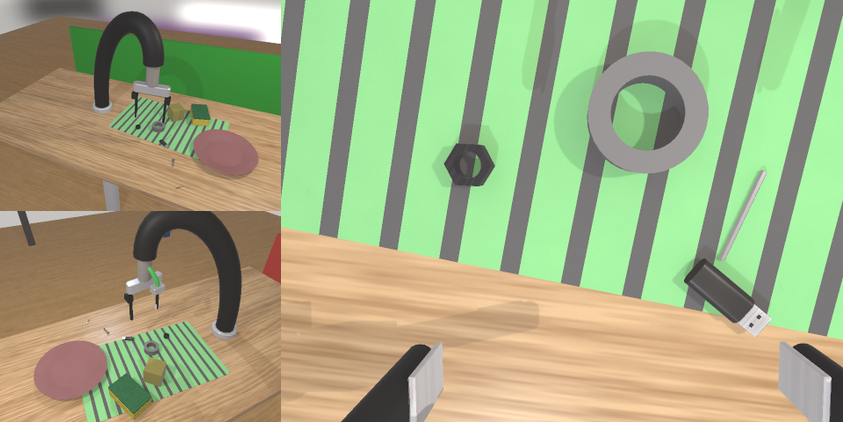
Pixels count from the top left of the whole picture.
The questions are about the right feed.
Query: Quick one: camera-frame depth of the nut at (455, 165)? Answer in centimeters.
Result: Estimated at 21.1 centimeters.
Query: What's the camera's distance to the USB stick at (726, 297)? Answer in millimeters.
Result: I'd estimate 210 millimeters.
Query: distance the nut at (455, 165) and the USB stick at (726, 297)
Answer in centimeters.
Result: It's about 14.2 centimeters.
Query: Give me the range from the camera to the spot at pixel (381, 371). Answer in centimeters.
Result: Close to 23.2 centimeters.
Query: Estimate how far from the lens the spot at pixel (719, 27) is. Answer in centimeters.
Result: Roughly 20.6 centimeters.
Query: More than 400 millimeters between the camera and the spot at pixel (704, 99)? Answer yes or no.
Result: No
